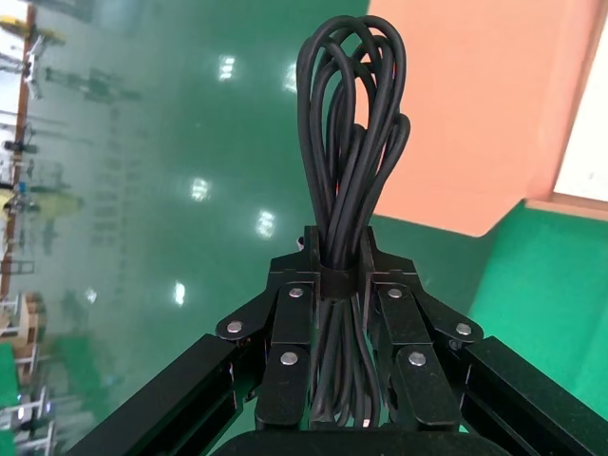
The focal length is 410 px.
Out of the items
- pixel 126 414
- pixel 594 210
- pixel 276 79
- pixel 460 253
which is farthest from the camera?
pixel 276 79

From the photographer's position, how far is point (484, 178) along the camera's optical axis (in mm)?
396

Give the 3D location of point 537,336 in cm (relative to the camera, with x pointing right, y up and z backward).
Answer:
(22.5, -10.5, -39.0)

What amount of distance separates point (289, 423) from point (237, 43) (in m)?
0.834

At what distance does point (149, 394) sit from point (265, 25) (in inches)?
29.73

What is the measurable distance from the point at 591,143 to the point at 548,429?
1.214ft

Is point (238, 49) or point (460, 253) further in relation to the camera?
point (238, 49)

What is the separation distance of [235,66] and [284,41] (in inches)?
6.30

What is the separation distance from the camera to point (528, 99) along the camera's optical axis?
14.44 inches

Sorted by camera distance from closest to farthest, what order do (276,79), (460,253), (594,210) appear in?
(594,210) < (460,253) < (276,79)

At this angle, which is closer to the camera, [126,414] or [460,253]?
[126,414]

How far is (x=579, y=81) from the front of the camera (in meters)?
0.369

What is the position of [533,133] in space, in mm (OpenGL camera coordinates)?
(207, 85, -365)

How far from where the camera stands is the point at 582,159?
14.40 inches

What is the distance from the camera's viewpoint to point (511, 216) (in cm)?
41.1

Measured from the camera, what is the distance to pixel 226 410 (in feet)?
0.327

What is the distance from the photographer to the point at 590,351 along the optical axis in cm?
35.7

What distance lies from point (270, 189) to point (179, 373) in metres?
0.631

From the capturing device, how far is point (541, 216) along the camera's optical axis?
391 mm

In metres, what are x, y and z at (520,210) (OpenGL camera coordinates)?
(0.216, 0.018, -0.405)

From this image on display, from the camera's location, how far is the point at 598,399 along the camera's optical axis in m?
0.352

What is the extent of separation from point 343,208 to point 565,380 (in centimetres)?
35.3
